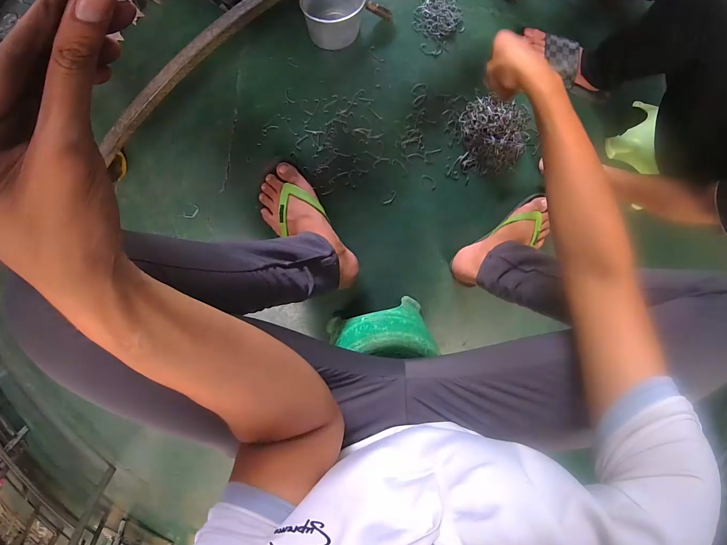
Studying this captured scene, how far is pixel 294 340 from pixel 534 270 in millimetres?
372

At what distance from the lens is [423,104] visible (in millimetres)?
563

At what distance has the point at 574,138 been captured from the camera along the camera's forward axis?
26.6 centimetres

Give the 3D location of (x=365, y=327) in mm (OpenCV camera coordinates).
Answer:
(3, 93, 552)

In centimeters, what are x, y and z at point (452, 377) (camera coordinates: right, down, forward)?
(10.5, 12.8, 37.2)

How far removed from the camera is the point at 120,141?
1.359ft

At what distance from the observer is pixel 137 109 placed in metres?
0.386

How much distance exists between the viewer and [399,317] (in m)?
0.582

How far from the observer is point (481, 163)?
0.599 m

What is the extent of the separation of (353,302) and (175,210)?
424 millimetres

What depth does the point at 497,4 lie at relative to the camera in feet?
1.616

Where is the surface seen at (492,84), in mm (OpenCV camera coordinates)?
(172, -255, 367)

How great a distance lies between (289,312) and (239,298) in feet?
0.885

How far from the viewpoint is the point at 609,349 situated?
230mm

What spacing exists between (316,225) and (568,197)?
0.382 meters

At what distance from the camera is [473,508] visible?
6.82 inches
